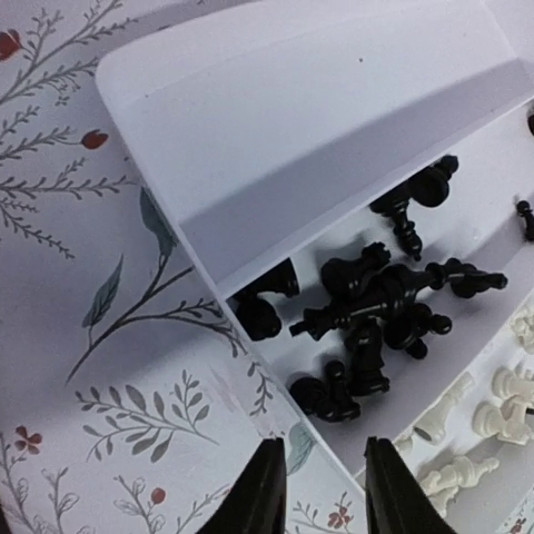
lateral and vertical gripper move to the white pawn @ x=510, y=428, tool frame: right: 0.108 m, down: 0.083 m
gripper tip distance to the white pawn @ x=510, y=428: 0.153 m
